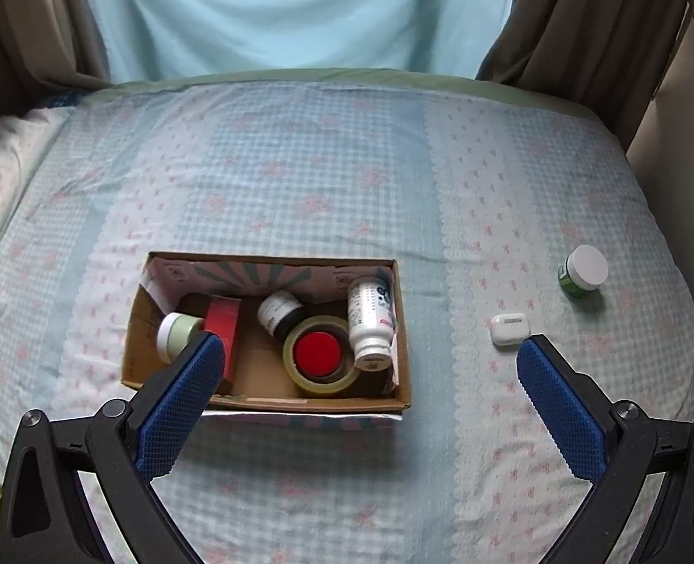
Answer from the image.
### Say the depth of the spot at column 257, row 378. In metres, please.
0.422 m

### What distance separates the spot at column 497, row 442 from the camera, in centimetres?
37.7 cm

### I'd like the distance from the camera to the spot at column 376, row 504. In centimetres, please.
35.0 cm

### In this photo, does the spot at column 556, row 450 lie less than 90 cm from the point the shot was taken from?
yes

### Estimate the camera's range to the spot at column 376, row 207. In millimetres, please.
533 mm

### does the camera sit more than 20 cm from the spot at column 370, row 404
yes

